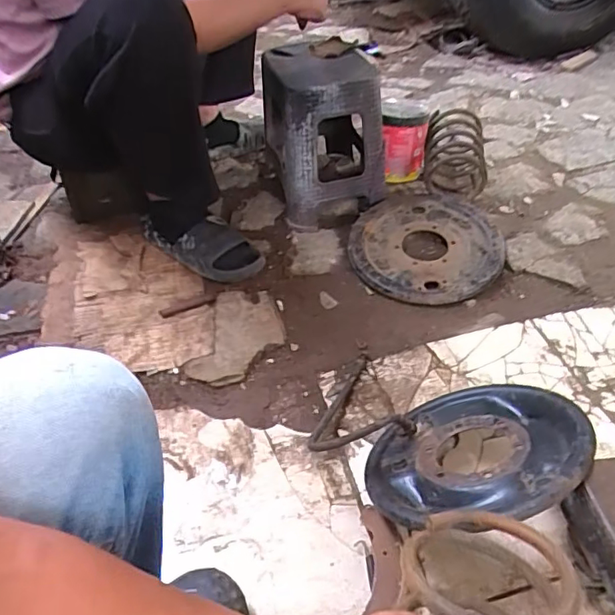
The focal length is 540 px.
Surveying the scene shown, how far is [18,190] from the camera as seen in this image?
1293 mm

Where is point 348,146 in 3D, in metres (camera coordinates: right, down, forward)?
(0.104, -0.410, 1.365)

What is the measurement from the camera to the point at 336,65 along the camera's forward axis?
107.1 centimetres

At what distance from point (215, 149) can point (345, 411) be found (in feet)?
2.803

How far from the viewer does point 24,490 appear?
0.294 m

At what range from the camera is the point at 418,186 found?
4.222 ft

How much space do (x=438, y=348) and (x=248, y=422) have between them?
1.131 ft

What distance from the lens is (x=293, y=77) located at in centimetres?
109.4

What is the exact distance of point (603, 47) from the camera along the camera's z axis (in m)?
1.779

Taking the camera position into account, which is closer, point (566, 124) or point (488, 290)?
point (488, 290)

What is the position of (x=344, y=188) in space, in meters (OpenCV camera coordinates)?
(0.079, -0.256, 1.151)

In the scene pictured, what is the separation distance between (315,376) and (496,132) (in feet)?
3.089

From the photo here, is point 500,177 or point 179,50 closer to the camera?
point 179,50

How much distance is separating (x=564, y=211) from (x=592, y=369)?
0.426 m

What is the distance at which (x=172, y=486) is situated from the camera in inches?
29.94

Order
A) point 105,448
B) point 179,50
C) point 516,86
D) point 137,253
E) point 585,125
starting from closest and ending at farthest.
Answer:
point 105,448, point 179,50, point 137,253, point 585,125, point 516,86

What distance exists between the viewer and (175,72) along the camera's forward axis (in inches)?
29.13

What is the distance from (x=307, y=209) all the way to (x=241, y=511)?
0.646 metres

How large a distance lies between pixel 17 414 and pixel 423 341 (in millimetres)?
729

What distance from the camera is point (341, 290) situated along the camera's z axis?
1.046 m

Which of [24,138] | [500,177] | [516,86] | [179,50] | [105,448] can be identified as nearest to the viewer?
[105,448]

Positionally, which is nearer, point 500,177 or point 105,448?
point 105,448

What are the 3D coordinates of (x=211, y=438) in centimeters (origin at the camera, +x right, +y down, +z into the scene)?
(-14.4, 19.8, 81.1)
